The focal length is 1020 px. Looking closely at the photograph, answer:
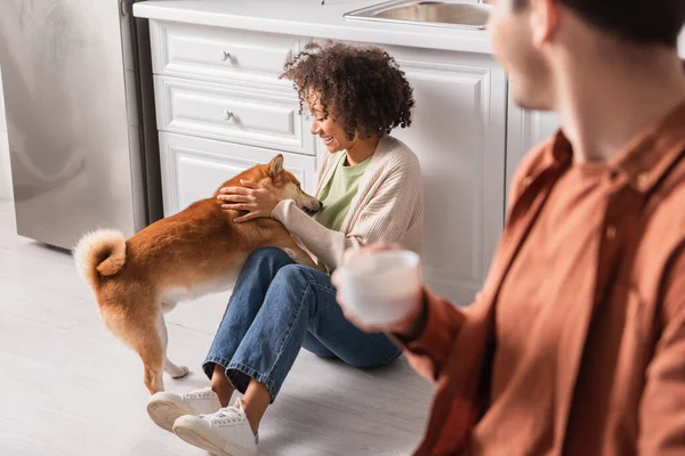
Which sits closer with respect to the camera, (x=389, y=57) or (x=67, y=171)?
(x=389, y=57)

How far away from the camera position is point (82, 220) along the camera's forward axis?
3.35m

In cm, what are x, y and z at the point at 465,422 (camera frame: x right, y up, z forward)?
(13, -20, 107)

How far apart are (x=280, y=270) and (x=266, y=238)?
0.14m

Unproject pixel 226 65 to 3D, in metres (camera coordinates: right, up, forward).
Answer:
(-0.34, 0.48, 2.98)

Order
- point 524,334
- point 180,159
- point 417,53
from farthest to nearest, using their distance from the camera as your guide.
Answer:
1. point 180,159
2. point 417,53
3. point 524,334

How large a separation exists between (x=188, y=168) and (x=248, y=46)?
0.46 m

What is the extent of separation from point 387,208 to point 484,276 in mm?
495

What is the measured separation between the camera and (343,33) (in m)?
2.69

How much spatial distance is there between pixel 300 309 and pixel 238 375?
21cm

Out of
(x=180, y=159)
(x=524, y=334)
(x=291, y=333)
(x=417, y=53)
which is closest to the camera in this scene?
(x=524, y=334)

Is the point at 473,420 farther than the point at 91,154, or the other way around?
the point at 91,154

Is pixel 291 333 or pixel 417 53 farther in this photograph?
pixel 417 53

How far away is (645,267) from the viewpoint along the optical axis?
868mm

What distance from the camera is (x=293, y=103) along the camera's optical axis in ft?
9.46

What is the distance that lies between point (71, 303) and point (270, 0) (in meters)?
1.08

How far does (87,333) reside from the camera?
281 centimetres

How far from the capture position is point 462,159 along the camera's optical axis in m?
2.64

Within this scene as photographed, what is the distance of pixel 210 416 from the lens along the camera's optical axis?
2.16m

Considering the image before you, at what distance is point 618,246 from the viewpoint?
0.89m

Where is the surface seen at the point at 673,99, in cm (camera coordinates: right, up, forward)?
(29, 11, 88)

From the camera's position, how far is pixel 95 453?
88.7 inches

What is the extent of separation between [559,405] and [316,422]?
1.48 m
